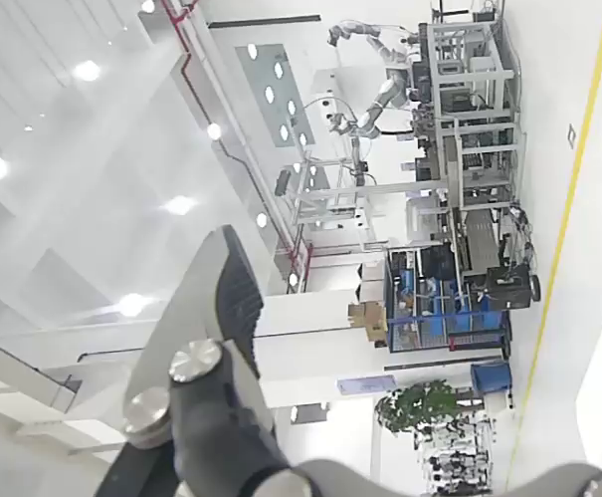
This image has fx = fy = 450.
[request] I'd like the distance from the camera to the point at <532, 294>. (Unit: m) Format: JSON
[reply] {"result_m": 3.855}
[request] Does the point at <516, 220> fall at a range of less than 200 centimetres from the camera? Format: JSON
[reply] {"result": false}
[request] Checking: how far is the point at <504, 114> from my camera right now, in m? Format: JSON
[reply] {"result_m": 3.723}
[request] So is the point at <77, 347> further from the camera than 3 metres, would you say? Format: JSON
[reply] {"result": true}
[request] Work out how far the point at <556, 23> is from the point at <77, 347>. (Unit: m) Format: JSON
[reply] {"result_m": 5.640}
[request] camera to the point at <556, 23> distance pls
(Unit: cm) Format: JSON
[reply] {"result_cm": 245.0}
